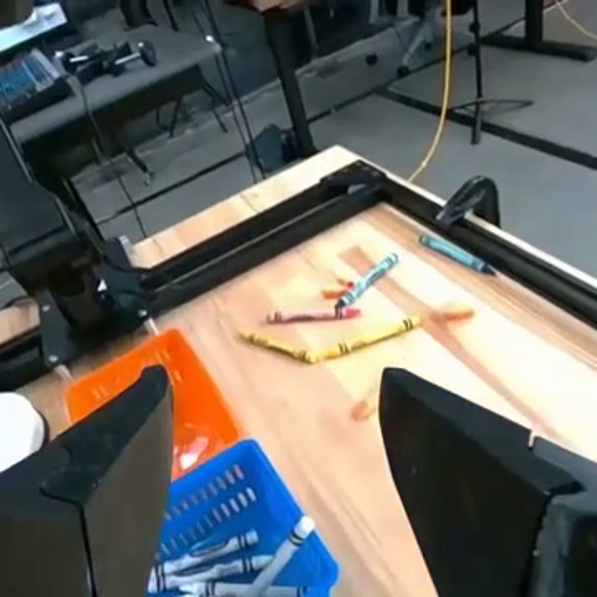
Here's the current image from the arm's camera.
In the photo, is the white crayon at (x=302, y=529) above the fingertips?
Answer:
no
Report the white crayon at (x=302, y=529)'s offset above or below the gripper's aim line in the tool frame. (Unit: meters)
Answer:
0.173m down
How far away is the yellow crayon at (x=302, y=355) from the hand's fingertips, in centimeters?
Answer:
38.1cm
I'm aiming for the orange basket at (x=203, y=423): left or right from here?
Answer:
left
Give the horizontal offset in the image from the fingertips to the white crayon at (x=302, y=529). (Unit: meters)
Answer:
0.028m right
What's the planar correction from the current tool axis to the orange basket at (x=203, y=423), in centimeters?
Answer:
3.7cm left and 20.3cm down
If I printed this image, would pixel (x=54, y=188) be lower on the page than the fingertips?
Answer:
no
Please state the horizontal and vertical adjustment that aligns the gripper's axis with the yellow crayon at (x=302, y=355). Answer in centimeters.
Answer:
5.0cm right and 16.3cm down
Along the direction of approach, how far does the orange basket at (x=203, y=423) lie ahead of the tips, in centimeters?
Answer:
29.3cm
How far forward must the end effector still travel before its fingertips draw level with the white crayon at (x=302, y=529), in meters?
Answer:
0.142m
